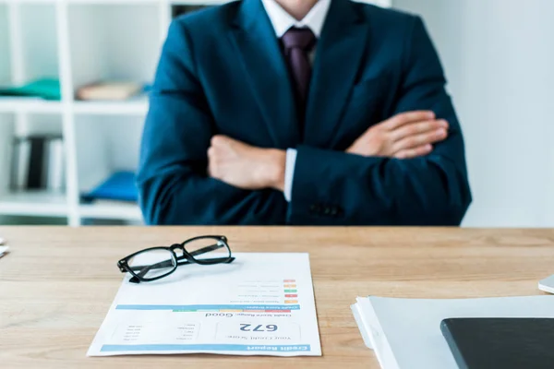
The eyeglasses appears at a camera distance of 100.6 centimetres.
